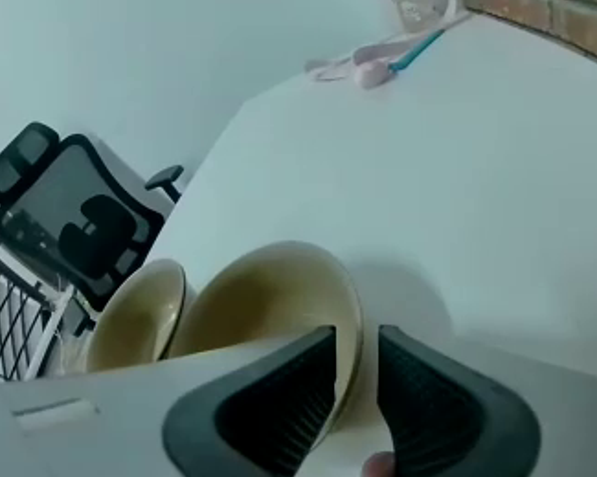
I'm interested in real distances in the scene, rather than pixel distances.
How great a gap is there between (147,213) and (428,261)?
52.06 inches

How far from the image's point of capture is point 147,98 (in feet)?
2.96

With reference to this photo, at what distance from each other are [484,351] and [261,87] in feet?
2.95

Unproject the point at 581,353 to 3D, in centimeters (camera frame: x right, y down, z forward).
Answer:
(12.0, 5.8, 8.1)

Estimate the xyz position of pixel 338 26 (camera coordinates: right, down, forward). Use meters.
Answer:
(0.087, -0.571, 0.611)

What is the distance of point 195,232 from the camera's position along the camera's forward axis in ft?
1.13

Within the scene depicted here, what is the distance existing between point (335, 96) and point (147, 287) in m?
0.36

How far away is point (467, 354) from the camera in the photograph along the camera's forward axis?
115mm

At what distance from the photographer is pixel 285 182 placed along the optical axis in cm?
30.3

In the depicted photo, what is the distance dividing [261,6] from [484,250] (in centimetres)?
82.6

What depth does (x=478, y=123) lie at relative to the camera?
0.20 meters

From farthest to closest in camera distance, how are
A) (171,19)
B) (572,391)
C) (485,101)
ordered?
1. (171,19)
2. (485,101)
3. (572,391)

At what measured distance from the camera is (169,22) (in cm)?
68.2

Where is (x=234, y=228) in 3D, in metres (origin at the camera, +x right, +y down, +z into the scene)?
(-0.068, -0.010, 0.299)

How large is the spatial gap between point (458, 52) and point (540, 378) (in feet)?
1.37

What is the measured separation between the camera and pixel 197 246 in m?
0.32

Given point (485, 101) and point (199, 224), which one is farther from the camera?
point (199, 224)

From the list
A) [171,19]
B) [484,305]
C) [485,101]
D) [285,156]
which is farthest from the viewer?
[171,19]

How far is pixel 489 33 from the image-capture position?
29.0 centimetres

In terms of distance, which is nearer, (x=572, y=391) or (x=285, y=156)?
(x=572, y=391)

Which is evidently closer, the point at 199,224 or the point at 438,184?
the point at 438,184

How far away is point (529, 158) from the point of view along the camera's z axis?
14.8 centimetres

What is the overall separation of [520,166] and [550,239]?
0.217 ft
